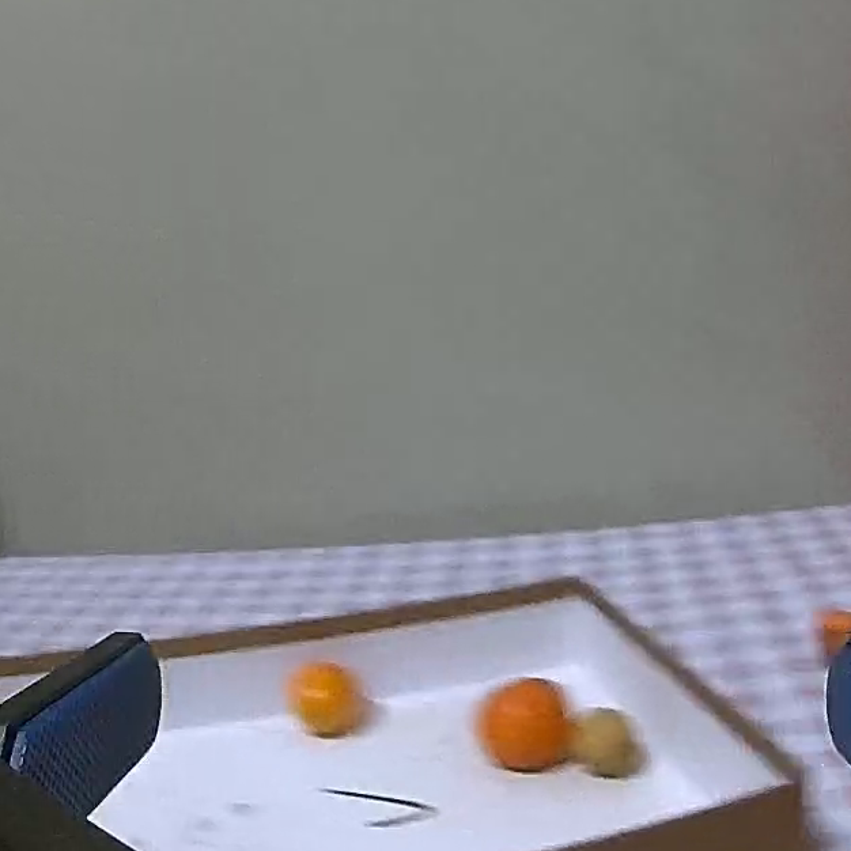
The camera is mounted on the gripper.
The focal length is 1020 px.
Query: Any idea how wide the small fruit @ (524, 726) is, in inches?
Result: 1.5
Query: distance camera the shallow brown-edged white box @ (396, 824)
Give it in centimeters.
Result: 35.7
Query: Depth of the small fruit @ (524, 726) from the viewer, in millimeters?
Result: 382
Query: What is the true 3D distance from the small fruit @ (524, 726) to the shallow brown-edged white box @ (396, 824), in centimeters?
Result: 6.3
